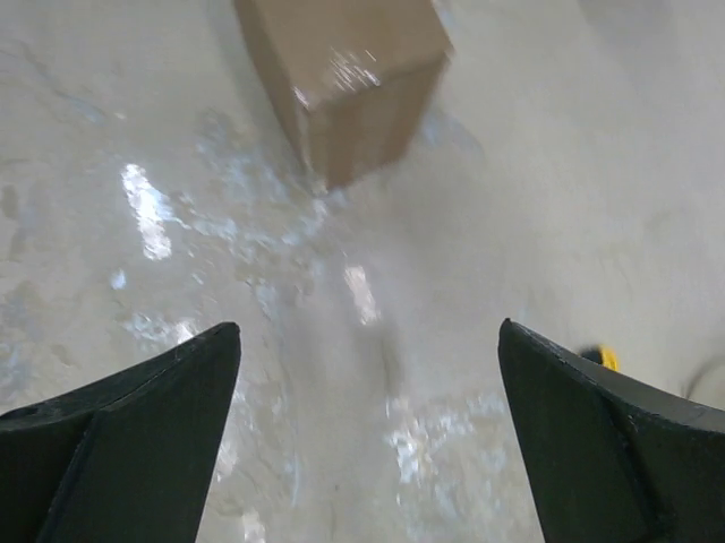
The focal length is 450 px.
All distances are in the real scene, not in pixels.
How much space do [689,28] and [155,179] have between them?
1.220 feet

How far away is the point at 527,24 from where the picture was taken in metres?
0.295

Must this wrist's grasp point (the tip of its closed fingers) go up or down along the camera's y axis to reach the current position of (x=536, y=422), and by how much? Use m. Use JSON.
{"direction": "down", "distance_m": 0.020}

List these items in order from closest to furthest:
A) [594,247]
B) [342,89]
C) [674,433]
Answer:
1. [674,433]
2. [342,89]
3. [594,247]

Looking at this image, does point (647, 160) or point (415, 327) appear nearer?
point (415, 327)

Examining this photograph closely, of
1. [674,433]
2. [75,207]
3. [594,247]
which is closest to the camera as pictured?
[674,433]

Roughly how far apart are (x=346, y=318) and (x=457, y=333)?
0.067 m

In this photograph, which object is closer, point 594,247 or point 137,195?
point 137,195

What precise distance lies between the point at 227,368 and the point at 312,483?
0.144 m

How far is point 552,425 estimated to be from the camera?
0.344 feet

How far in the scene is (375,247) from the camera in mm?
268

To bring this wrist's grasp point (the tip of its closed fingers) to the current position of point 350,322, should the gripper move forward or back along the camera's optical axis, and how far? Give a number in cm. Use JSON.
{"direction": "forward", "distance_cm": 11.2}

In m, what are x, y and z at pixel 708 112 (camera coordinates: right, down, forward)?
(0.234, -0.115, 0.305)

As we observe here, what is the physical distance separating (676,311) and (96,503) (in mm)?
326

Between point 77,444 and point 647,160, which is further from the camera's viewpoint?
point 647,160

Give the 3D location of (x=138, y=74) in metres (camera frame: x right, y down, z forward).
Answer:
(-0.138, -0.121, 0.261)

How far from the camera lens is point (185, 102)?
262 millimetres

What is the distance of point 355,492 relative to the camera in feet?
0.829

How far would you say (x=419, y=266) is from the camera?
0.270 m

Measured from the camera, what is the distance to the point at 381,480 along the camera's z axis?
10.04 inches

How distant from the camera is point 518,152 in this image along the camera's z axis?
0.935 feet

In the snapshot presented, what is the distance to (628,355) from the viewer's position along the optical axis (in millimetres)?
280

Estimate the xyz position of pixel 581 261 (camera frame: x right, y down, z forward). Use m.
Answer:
(0.134, -0.011, 0.283)

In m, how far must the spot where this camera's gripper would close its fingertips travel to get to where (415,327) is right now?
0.120

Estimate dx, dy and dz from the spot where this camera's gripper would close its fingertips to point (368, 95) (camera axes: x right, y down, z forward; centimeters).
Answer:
(0.0, -8.6, 1.7)

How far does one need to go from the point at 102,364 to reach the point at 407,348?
171 millimetres

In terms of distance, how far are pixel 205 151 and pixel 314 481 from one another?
20.1 centimetres
